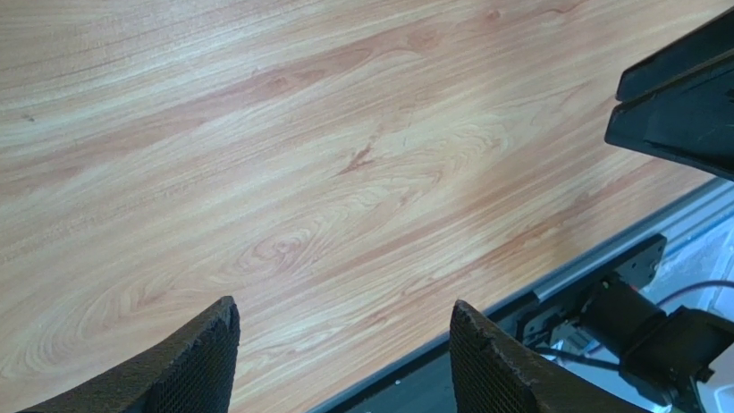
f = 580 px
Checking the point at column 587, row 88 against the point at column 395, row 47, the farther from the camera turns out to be the point at column 587, row 88.
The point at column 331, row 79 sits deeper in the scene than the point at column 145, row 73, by 0.05 m.
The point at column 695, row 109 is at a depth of 0.18 m.
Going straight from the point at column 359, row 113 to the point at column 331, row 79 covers 0.03 m.
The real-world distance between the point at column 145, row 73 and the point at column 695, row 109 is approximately 0.21 m.
